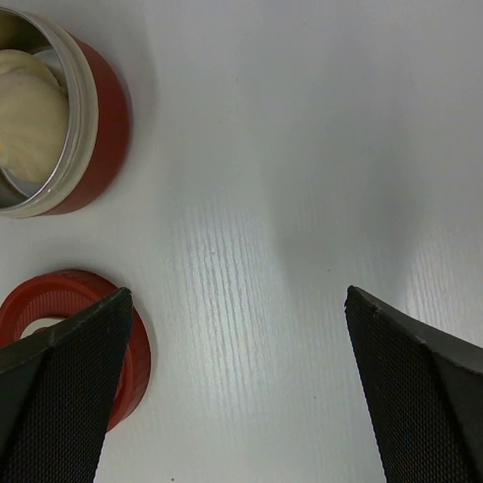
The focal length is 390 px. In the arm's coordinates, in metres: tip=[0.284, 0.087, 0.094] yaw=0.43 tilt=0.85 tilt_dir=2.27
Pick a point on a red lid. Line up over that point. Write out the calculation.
Red lid: pixel (58, 294)
Where the gripper would land: (280, 270)
Error right in the image ≈ -0.148 m
Error up in the image ≈ -0.019 m
Image right, in the arm's axes = (cos(yaw), sin(yaw)) = (cos(0.43), sin(0.43)) = (0.909, 0.417)
Image up, in the arm's axes = (-sin(yaw), cos(yaw)) = (-0.417, 0.909)
Move = error right · image right + error up · image up = -0.148 · (0.909, 0.417) + (-0.019) · (-0.417, 0.909) = (-0.127, -0.079) m
Target = tip + move = (0.284, 0.087) + (-0.127, -0.079) = (0.157, 0.008) m
Length of the move = √((-0.127)² + (-0.079)²) = 0.150 m
Lined up before the move (within 0.02 m)? 0.150 ≥ 0.02, so no
